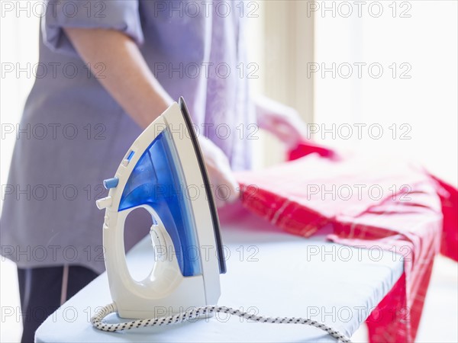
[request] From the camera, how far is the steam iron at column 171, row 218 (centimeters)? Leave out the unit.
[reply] 122
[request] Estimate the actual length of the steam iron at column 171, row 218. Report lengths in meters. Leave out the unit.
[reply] 0.28
